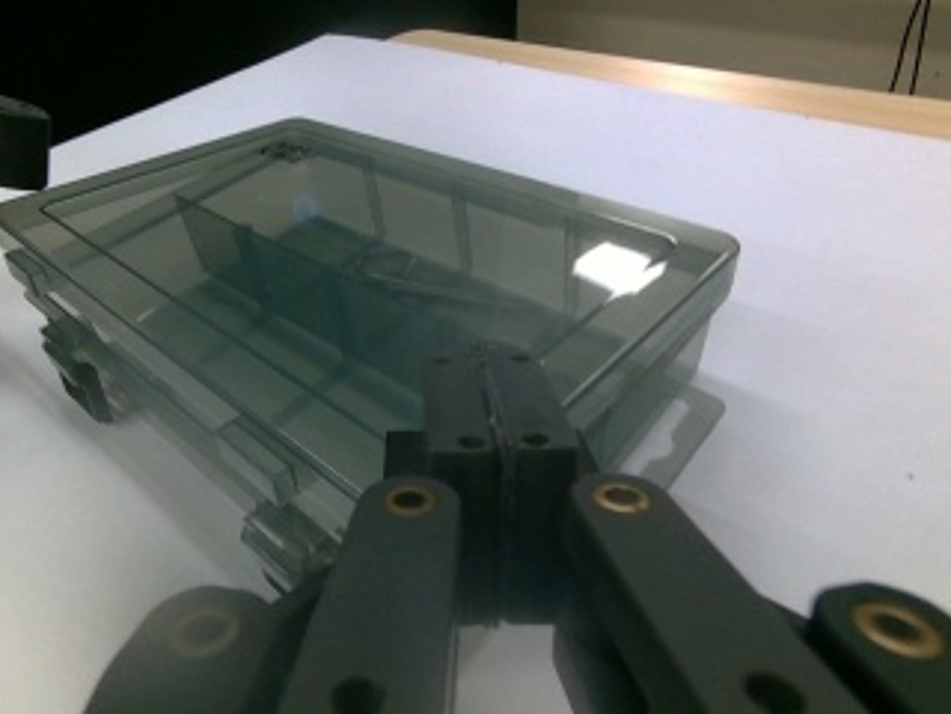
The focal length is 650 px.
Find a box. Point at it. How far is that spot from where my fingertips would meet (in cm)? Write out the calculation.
Where the fingertips would meet: at (472, 393), depth ≈ 11.2 cm
Box: at (254, 275), depth ≈ 23.7 cm
Ahead = object depth - fingertip depth = 23.7 - 11.2 = 12.5 cm
Right of the fingertips ≈ -7.0 cm
Down from the fingertips ≈ -3.6 cm
Total distance = √(ahead² + right² + down²) = √(12.5² + (-7.0)² + (-3.6)²) = 14.8 cm
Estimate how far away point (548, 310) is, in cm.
22.4
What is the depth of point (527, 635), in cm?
14.6
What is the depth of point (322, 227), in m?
0.283
